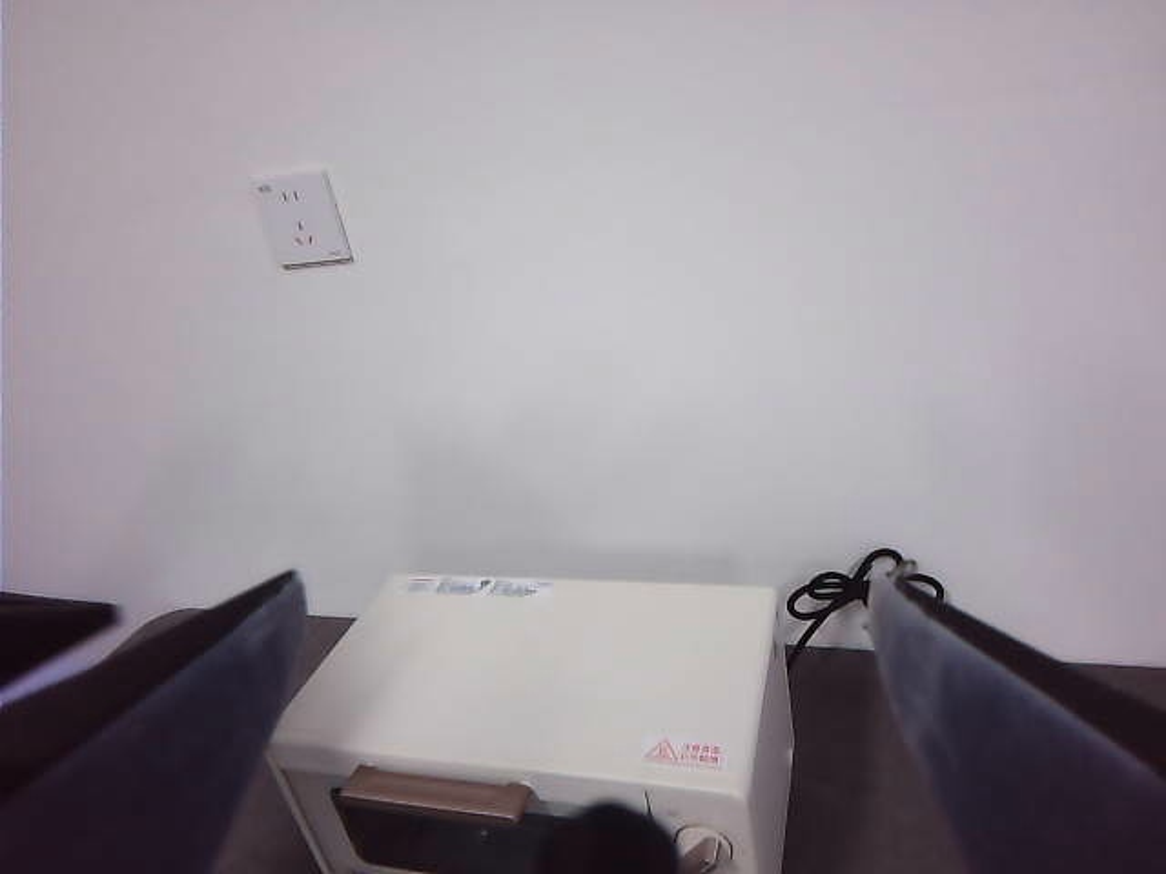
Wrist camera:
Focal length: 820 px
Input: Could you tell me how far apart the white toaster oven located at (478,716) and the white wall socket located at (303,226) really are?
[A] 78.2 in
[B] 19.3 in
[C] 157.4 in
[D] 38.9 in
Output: [B]
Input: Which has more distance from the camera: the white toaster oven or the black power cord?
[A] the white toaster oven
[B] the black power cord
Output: [B]
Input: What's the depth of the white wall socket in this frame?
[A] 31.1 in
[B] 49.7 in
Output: [A]
